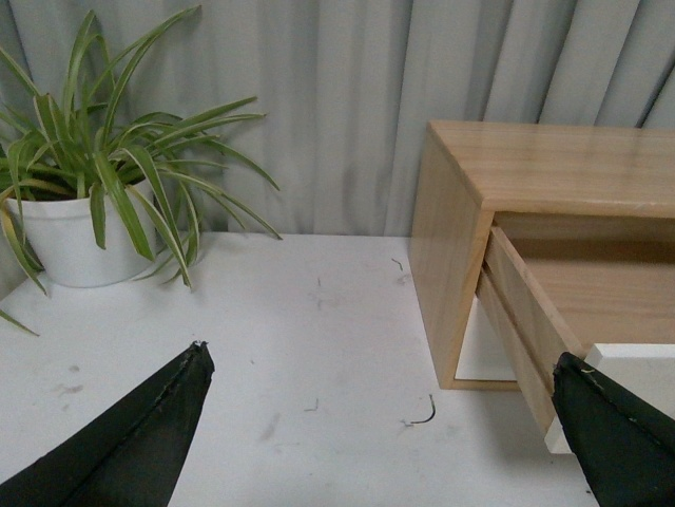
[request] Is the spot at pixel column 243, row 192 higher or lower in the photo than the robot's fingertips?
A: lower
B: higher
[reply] B
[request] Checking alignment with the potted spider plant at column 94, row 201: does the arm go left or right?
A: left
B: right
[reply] A
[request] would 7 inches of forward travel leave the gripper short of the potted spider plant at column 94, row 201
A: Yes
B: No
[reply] A
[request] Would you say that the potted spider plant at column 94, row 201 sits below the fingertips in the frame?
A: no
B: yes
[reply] A
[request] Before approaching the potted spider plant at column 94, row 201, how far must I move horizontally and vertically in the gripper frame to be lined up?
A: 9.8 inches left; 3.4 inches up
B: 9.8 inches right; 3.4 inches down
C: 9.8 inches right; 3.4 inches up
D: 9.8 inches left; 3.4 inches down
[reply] D
